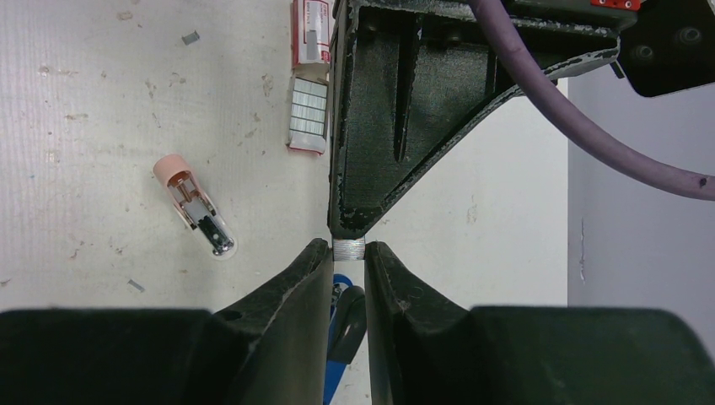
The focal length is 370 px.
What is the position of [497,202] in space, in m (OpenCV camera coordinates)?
(0.195, 0.001, 0.497)

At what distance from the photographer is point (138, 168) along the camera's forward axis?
298 millimetres

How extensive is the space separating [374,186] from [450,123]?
0.117ft

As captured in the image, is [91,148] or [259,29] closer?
[91,148]

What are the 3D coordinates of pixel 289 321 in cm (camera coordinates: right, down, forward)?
(-1.2, 2.2, 6.8)

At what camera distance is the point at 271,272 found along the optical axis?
0.349m

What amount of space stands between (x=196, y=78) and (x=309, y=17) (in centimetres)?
12.0

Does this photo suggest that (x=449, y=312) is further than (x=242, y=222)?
No

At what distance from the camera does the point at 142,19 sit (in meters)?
0.299

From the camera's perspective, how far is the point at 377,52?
125mm

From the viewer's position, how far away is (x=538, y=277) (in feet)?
1.761

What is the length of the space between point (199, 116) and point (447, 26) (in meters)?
0.261

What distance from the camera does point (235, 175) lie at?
0.334 metres

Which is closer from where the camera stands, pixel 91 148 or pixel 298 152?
pixel 91 148

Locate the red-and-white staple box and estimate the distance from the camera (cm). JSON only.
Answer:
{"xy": [310, 33], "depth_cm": 34.7}

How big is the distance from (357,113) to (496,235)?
1.380ft

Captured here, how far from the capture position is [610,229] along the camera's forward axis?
21.99 inches

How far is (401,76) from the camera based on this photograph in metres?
0.125

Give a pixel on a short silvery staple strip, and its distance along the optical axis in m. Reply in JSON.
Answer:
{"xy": [348, 248], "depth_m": 0.137}
